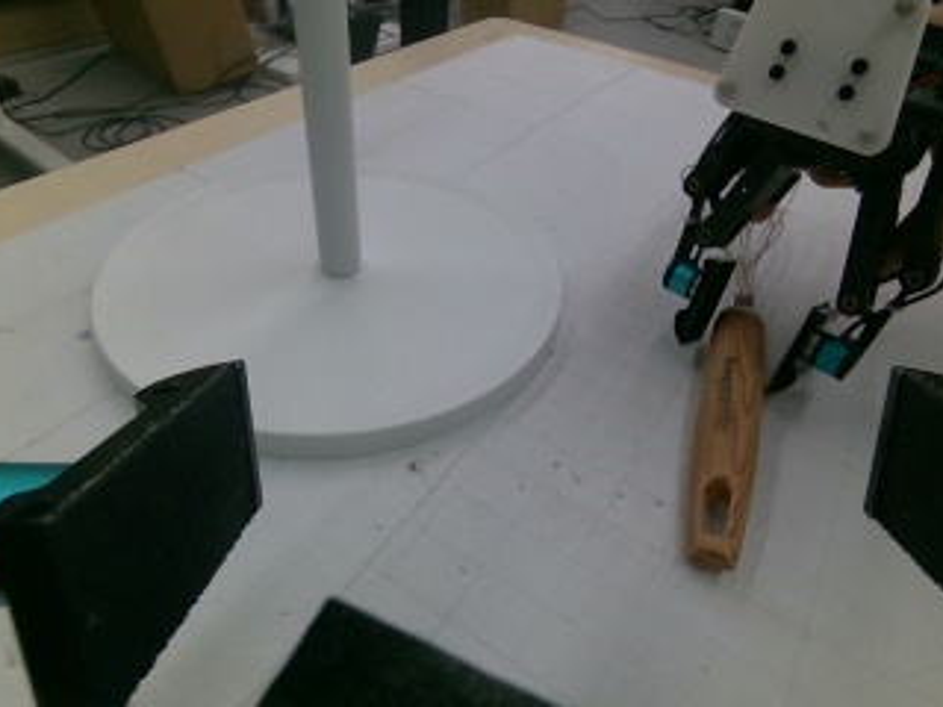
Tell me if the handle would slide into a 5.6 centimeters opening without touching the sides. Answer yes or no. yes
